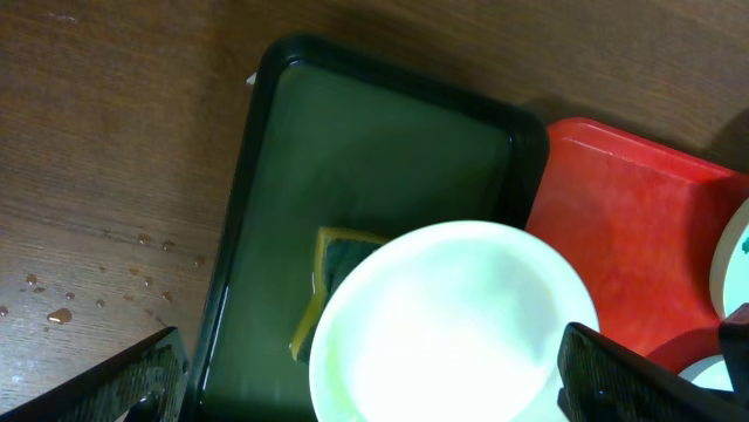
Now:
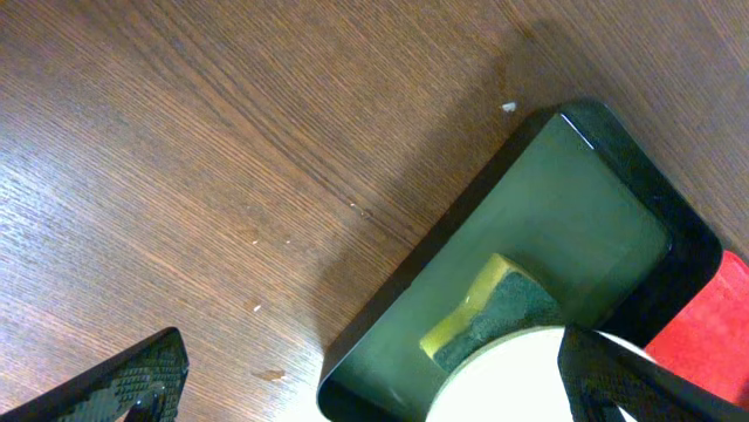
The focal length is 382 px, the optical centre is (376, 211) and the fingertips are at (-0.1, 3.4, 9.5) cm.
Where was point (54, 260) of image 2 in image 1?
out of view
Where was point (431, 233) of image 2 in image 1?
[225, 235]
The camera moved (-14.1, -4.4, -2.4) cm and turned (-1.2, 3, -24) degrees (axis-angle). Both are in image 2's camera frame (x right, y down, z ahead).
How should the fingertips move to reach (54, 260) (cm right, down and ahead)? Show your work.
In image 1: out of view, so can't triangulate
Depth by eye ~ 23.9 cm
Right of the camera ~ -20.5 cm
Down from the camera ~ 3.1 cm
From the fingertips = (right, down, depth) - fingertips = (-20.5, 3.1, 23.9) - (-0.1, 3.4, 9.5) = (-20.4, -0.3, 14.4) cm
Between the fingers? no
